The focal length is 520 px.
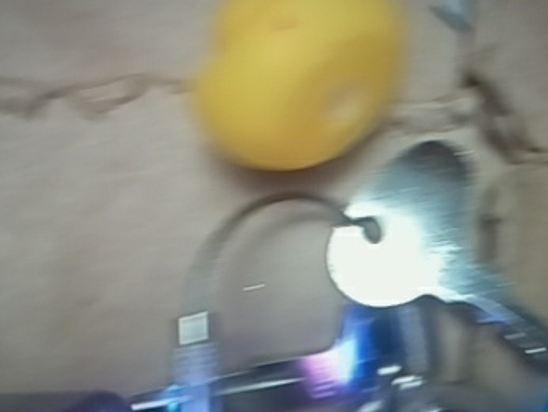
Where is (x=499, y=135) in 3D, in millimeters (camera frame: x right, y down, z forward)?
(43, -14, 96)

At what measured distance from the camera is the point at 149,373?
0.278 ft

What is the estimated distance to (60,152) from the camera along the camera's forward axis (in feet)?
0.287

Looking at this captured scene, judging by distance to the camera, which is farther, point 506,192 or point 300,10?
point 506,192

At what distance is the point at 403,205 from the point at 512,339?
0.032 m

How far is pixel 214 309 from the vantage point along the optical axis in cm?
8.8

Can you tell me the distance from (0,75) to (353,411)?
0.266ft

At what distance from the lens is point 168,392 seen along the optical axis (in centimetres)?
8.5

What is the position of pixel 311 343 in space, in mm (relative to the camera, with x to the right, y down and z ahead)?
(6, 24, 89)

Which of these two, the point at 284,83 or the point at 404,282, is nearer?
the point at 284,83

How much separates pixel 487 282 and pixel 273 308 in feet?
0.129

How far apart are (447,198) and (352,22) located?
0.129 ft

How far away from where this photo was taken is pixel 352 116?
0.079m

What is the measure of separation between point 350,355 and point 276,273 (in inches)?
0.77

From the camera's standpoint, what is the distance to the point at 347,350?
90mm

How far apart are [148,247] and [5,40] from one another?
0.041 meters

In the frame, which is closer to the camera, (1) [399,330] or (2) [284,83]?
(2) [284,83]

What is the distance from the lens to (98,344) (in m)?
0.084

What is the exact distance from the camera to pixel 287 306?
90 mm

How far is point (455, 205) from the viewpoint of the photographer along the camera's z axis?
0.307 feet

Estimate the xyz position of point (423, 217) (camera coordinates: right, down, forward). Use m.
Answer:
(0.027, 0.002, 0.093)
